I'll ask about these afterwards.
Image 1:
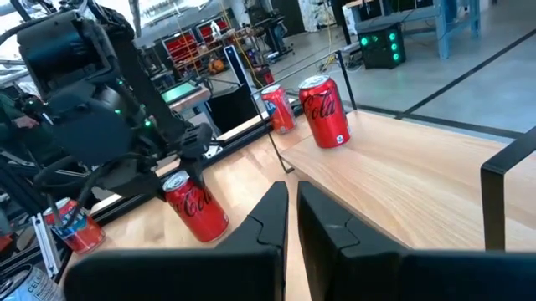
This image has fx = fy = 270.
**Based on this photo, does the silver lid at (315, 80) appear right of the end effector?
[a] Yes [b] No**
[a] Yes

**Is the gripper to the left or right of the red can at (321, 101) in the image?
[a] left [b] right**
[a] left

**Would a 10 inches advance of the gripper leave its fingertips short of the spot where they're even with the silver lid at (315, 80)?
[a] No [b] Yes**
[b] Yes

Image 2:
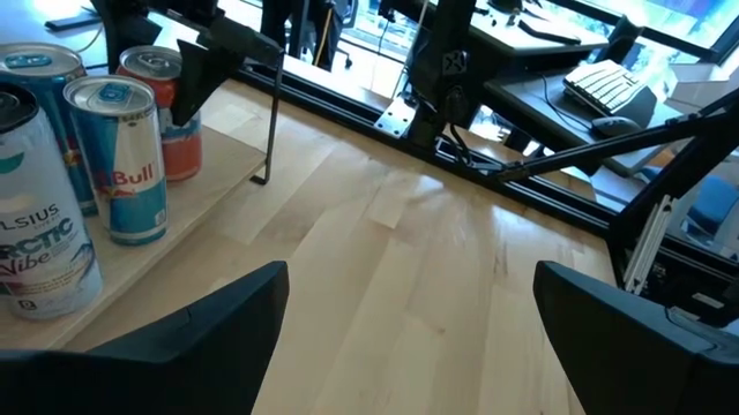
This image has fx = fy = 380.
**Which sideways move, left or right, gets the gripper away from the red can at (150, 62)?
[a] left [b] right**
[b] right

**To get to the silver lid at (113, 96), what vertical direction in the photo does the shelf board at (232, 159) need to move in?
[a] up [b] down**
[a] up

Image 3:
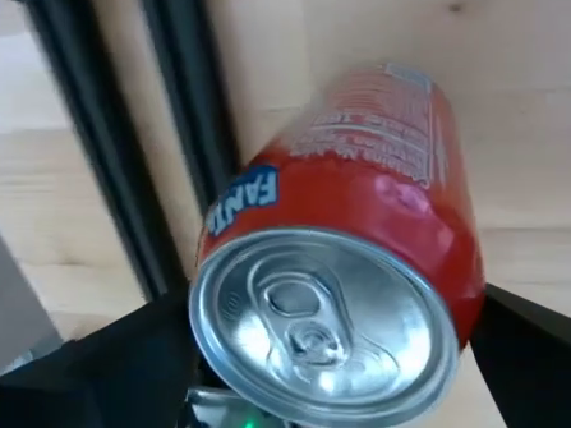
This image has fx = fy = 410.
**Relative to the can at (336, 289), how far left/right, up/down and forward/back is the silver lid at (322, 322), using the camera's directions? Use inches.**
Left: 0.1 inches, then down: 0.3 inches, then forward: 0.2 inches.

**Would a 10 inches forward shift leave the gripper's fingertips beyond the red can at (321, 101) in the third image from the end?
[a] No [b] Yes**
[a] No

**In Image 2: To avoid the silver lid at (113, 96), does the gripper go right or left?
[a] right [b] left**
[a] right

